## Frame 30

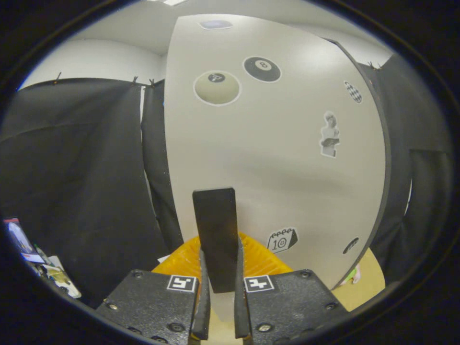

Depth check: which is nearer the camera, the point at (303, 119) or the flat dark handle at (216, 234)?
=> the flat dark handle at (216, 234)
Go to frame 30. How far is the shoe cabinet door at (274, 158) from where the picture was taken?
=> 167 millimetres
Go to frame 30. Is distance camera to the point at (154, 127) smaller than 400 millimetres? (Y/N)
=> N
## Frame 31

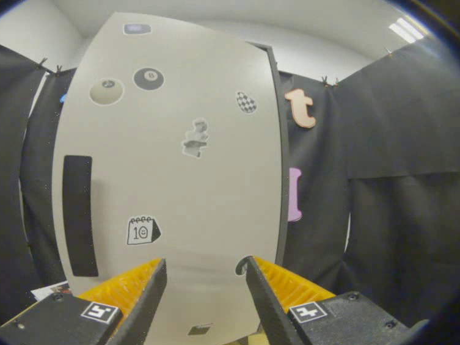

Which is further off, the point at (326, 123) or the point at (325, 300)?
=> the point at (326, 123)
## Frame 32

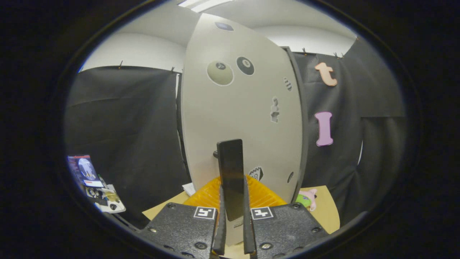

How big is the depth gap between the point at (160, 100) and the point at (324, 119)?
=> 213 millimetres
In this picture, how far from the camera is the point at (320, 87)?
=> 680 millimetres
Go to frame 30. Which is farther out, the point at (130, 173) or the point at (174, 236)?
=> the point at (174, 236)
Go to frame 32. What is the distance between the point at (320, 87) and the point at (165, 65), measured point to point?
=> 1703 millimetres
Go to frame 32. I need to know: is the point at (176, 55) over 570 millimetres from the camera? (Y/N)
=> Y
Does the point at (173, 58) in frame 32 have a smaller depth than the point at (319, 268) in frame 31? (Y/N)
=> N
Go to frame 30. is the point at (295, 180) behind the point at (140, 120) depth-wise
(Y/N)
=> N
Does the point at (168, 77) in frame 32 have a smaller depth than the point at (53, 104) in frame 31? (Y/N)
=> N
